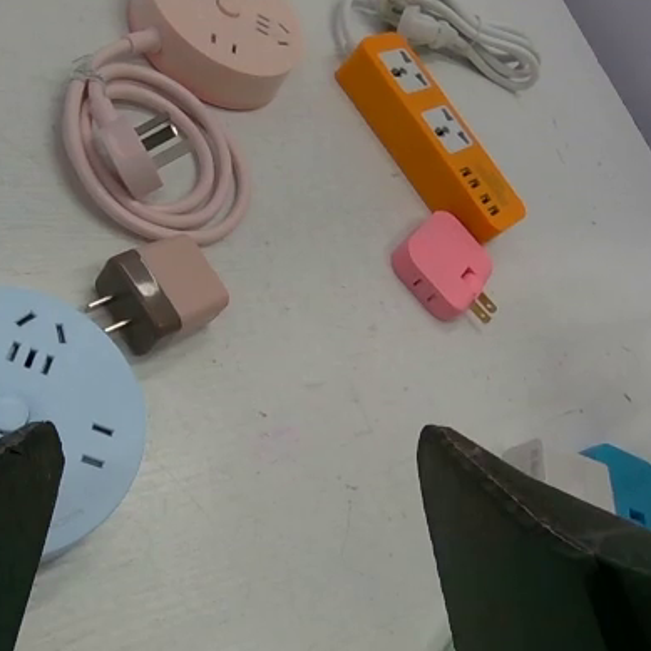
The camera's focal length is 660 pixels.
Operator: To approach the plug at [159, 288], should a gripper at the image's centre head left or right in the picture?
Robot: Left
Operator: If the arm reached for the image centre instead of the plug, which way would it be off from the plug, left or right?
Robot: Right
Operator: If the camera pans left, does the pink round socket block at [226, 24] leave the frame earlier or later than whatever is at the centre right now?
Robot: Later
